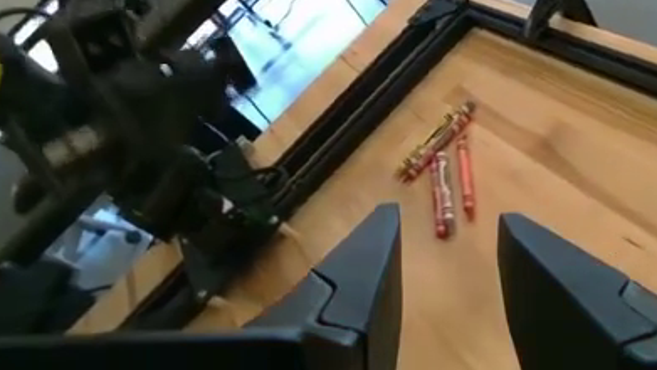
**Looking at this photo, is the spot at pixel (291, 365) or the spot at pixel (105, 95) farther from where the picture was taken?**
spot at pixel (105, 95)

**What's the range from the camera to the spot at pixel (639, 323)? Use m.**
0.061

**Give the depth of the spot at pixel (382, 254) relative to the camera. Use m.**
0.083

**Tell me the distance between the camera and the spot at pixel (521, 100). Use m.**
0.492

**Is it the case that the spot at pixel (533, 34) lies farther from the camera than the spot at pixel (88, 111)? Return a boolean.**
true

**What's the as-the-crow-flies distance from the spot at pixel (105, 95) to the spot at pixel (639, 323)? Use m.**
0.395

